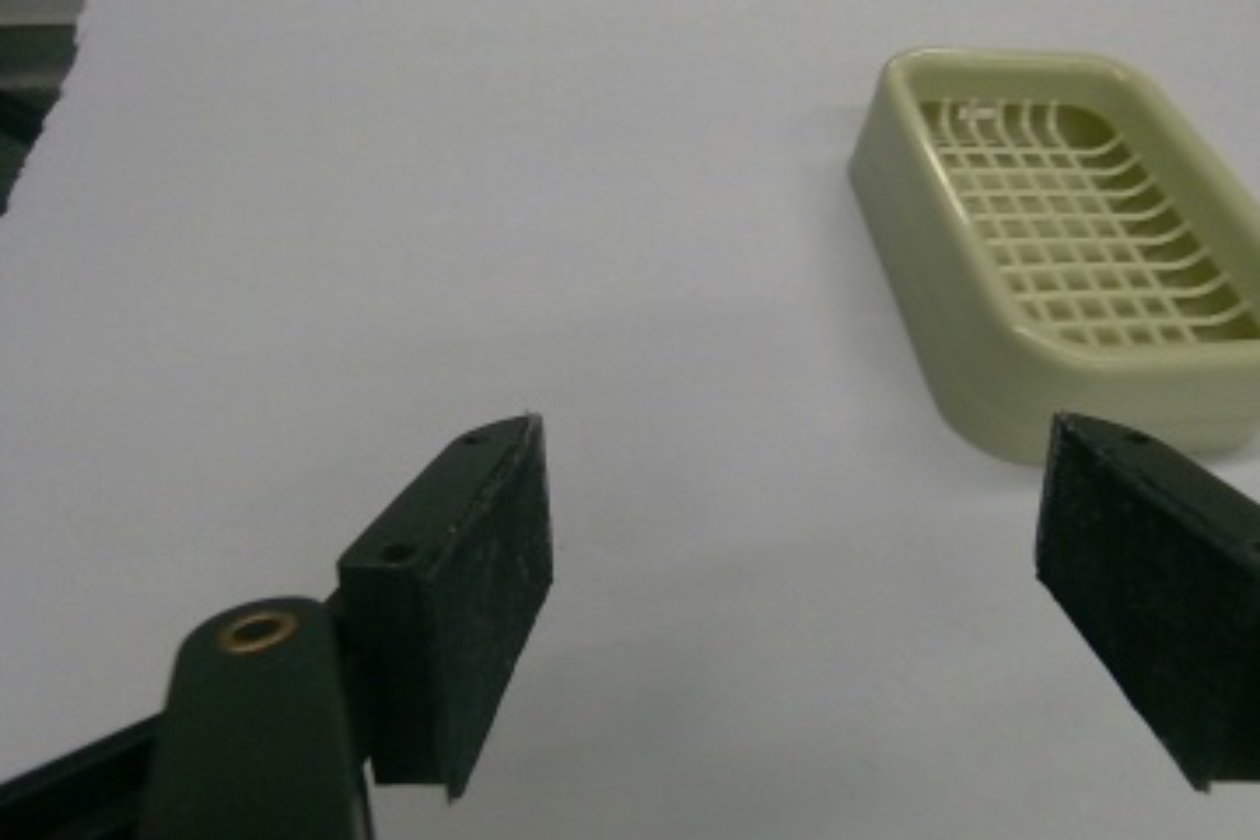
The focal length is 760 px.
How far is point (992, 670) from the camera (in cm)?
14.3
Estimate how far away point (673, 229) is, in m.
0.21
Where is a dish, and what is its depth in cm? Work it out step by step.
Pixel: (1100, 264)
Opposite edges: (893, 61), (1216, 449)
Size in the image = √((1216 − 893)² + (449 − 61)²) = 505 px
Actual size ≈ 12.9 cm
Distance = focal length × actual size / size in the image = 760 × 12.9 / 505 = 19.4 cm
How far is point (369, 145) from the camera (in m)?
0.22
